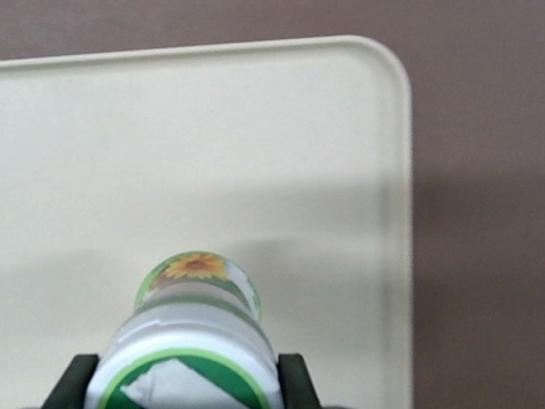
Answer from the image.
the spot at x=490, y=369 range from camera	33.4 cm.
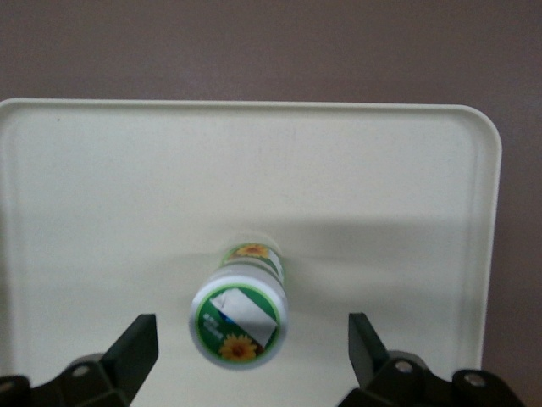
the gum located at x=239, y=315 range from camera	17.2 cm.
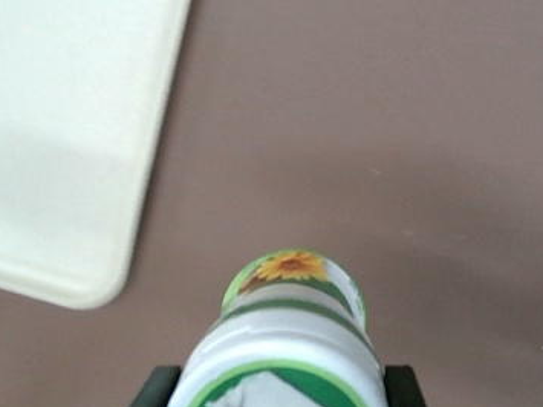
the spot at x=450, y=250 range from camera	37.9 cm.
